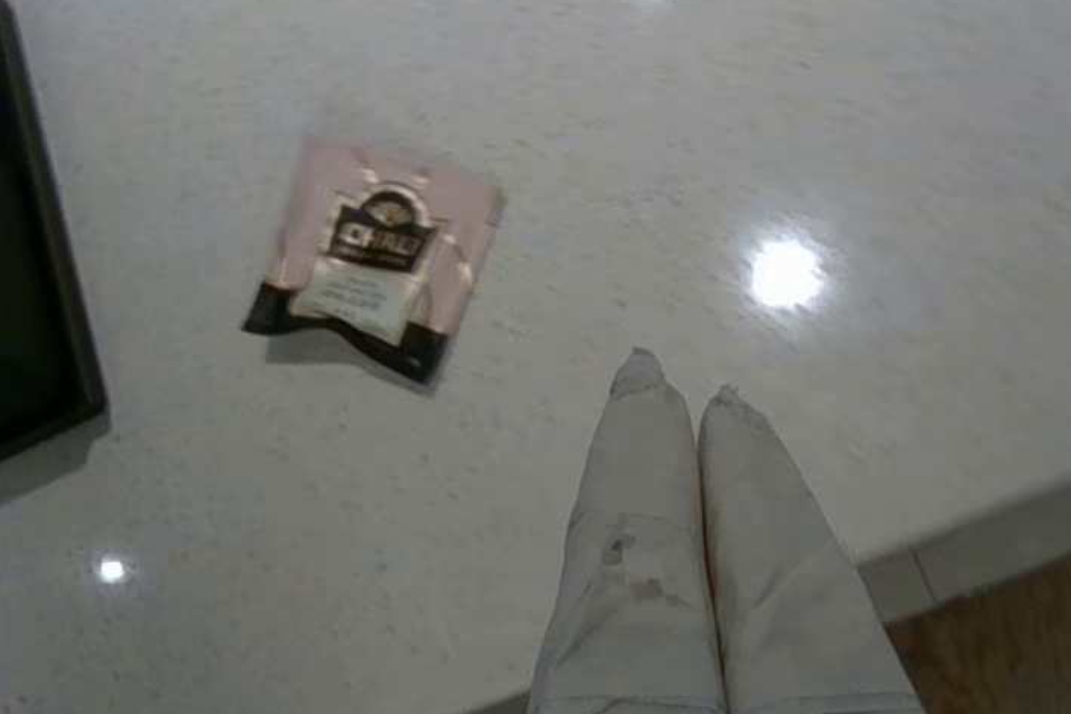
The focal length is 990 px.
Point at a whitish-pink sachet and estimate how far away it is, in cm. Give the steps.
Location: (380, 253)
Endpoints: (348, 340), (411, 156)
Size in pixels = sqrt((411 - 348)^2 + (340 - 156)^2) = 194 px
Physical size: about 8.5 cm
Distance = focal length * physical size / size in pixels = 990 * 8.5 / 194 = 43.4 cm
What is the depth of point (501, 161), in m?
0.410
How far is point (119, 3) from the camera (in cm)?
47.3
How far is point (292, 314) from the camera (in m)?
0.413
